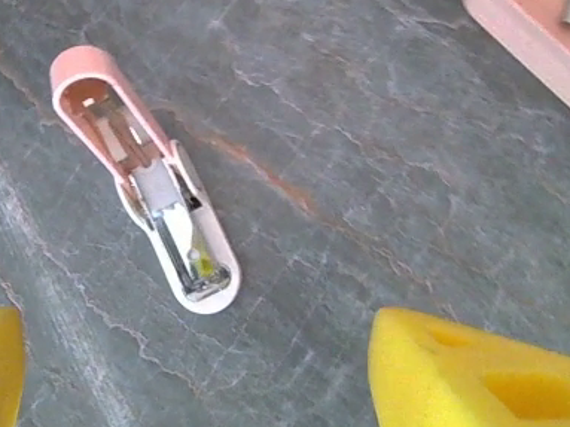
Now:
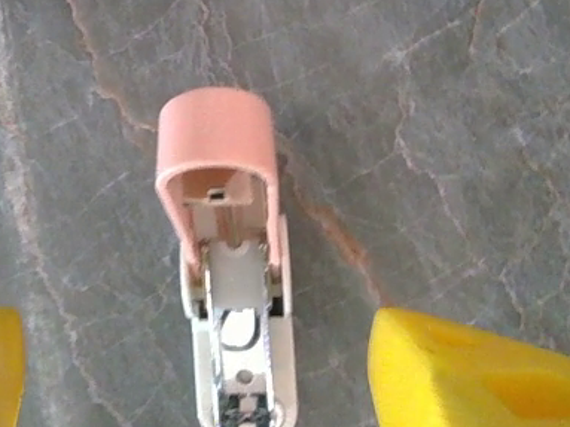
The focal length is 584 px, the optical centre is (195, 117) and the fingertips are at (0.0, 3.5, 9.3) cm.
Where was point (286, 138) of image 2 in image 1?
[168, 100]
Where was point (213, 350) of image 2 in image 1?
[164, 243]
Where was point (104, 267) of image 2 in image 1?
[86, 231]
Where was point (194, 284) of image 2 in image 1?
[134, 203]
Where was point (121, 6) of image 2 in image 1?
[42, 67]
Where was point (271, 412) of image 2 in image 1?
[218, 271]
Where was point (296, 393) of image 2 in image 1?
[235, 256]
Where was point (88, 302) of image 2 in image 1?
[83, 260]
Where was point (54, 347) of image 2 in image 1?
[72, 301]
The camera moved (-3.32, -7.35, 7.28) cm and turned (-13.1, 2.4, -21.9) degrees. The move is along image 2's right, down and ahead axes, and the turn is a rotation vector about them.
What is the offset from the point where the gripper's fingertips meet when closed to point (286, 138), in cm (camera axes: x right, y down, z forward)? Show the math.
In image 1: (168, 100)
Lens distortion: small
Corrected for the turn = (168, 100) rotated by (13.1, -2.4, 21.9) degrees = (177, -48)
Parallax in y = -48 - 138 = -186 px
Pixels from centre = -48 - 117 = -165 px
Depth = (focal length · move down - pixels from centre · move ahead) / parallax = (584 · (-7.35) - (-165) · 7.28) / (-186) = (-4292.4 - (-1201.2)) / (-186) = -3091.2 / (-186) = 16.6 cm
Right of the camera = (x - centre x) · depth / focal length = (286 - 195) · 16.6 / 584 = 2.6 cm
Down from the camera = (y - centre y) · depth / focal length = (138 - 117) · 16.6 / 584 = 0.6 cm
Offset = (right, down, depth) - fingertips = (2.6, 0.6, 16.6) - (0.0, 3.5, 9.3) = (2.6, -2.9, 7.3) cm
Would closing now pinch that exact spot? no
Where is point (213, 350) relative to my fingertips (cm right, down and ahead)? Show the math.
In image 1: (164, 243)
Lens distortion: small
Corrected for the turn = (164, 243) rotated by (13.1, -2.4, 21.9) degrees = (122, 86)
Parallax in y = 86 - 350 = -264 px
Pixels from centre = 86 - 117 = -31 px
Depth = (focal length · move down - pixels from centre · move ahead) / parallax = (584 · (-7.35) - (-31) · 7.28) / (-264) = (-4292.4 - (-225.68)) / (-264) = -4066.72 / (-264) = 15.4 cm
Right of the camera = (x - centre x) · depth / focal length = (213 - 195) · 15.4 / 584 = 0.5 cm
Down from the camera = (y - centre y) · depth / focal length = (350 - 117) · 15.4 / 584 = 6.1 cm
Offset = (right, down, depth) - fingertips = (0.5, 6.1, 15.4) - (0.0, 3.5, 9.3) = (0.5, 2.6, 6.1) cm
Would closing now pinch that exact spot? no
